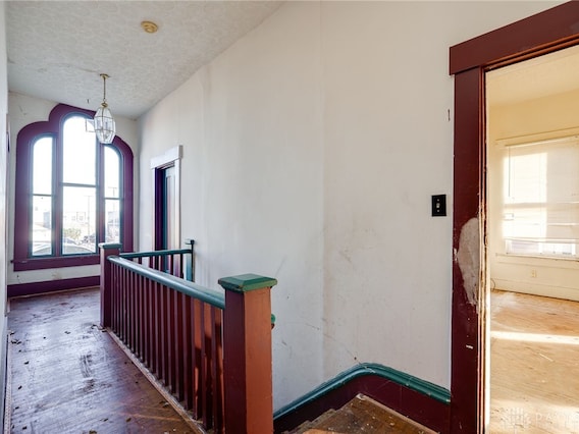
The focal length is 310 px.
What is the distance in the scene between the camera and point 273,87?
8.73ft

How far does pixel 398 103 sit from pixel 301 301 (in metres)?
1.54

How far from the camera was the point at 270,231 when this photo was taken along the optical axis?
2.69 meters

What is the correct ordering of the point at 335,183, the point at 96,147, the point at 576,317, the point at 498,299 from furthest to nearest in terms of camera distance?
the point at 96,147, the point at 498,299, the point at 576,317, the point at 335,183

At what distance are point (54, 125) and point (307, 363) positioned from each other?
16.3 feet

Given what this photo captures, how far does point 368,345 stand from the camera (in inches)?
75.8

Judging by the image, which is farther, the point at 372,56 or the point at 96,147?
the point at 96,147

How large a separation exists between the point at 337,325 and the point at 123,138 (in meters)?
5.00

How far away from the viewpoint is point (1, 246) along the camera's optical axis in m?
1.92

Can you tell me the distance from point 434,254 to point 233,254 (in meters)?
1.99

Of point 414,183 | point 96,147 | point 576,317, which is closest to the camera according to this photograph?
point 414,183

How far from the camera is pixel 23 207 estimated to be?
4408 mm

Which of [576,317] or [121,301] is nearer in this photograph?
[121,301]

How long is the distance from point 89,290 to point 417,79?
5.19m

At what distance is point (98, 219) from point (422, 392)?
17.2 ft

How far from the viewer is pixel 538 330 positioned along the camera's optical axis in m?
2.95

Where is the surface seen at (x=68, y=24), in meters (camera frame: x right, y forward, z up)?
(-1.96, 2.74, 1.71)

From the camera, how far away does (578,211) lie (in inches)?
156

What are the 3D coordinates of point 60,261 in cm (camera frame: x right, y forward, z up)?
(-349, 470, -68)

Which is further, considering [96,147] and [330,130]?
[96,147]

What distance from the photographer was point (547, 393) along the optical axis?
1.91m

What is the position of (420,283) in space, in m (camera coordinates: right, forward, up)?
(0.72, 1.71, -0.37)

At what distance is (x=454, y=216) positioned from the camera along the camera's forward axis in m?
1.56
